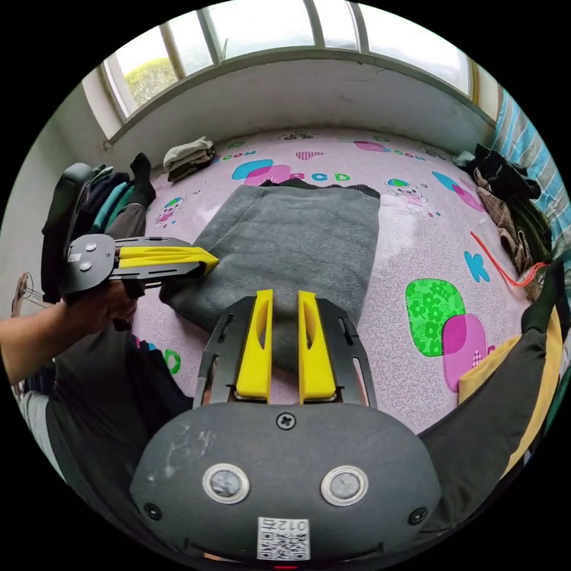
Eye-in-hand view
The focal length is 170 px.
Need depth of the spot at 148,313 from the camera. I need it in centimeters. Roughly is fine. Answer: 29 cm
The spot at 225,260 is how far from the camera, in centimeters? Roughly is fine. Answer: 23 cm
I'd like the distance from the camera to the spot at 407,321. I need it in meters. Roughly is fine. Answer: 0.21 m
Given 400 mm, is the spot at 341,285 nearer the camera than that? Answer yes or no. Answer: yes
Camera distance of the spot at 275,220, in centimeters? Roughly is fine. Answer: 25 cm
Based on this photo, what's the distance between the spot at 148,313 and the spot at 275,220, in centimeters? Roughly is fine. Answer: 33 cm
